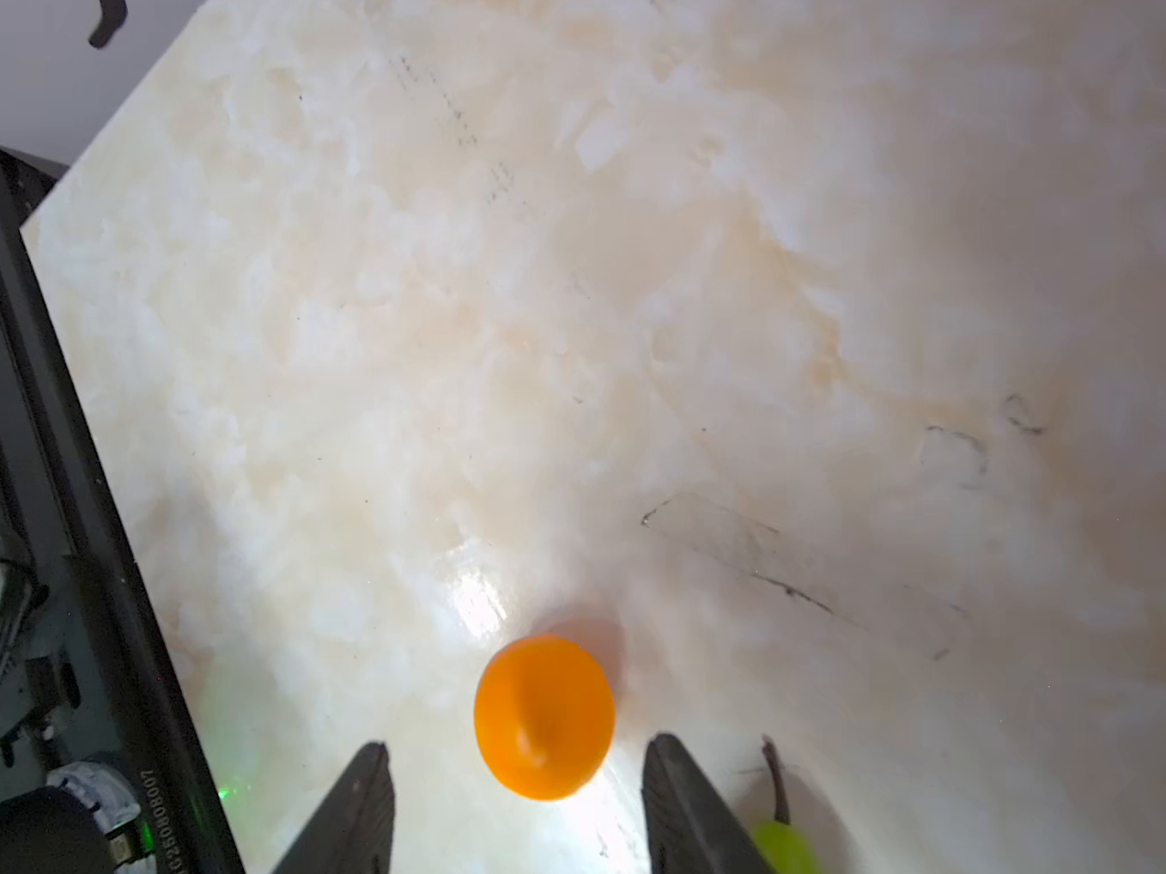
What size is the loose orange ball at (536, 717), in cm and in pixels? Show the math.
Actual span ≈ 3.3 cm
Endpoints: (474, 717), (615, 717)
Apparent span = 615 - 474 = 141 px
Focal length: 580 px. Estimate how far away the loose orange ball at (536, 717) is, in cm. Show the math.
Depth = focal length × actual span / apparent span = 580 × 3.3 / 141 = 13.6 cm
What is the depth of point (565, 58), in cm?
17.4
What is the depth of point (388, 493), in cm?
17.9
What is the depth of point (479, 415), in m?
0.171
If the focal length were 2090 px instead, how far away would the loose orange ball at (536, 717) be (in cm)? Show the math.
Depth = focal length × actual span / apparent span = 2090 × 3.3 / 141 = 48.9 cm
